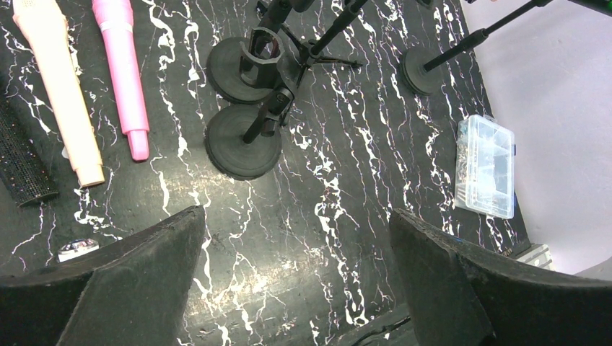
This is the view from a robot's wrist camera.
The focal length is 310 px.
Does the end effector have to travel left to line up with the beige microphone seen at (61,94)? yes
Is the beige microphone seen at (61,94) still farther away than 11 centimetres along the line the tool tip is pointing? yes
